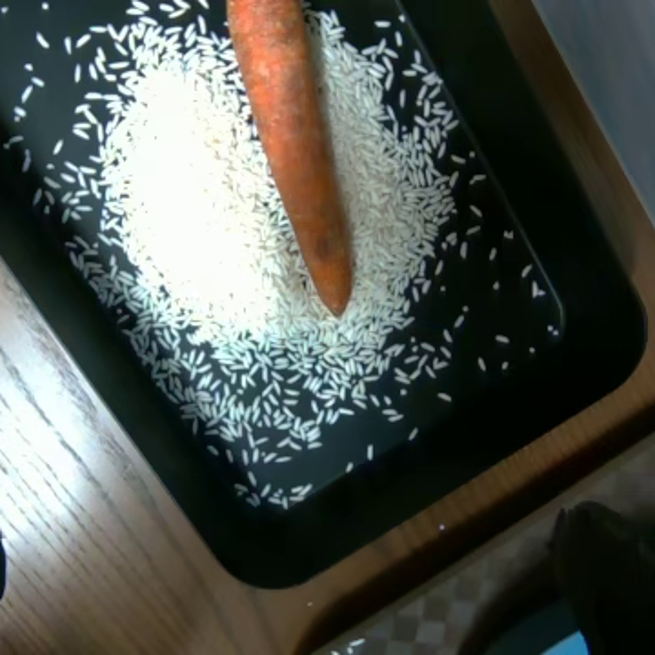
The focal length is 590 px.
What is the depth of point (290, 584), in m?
0.22
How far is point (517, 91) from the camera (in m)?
0.21
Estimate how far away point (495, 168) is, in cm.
24.3
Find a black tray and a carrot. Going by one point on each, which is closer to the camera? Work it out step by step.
Black tray: pixel (277, 546), depth: about 25.0 cm
Carrot: pixel (268, 30), depth: about 20.4 cm
Comparison: 20.4 < 25.0
Answer: carrot
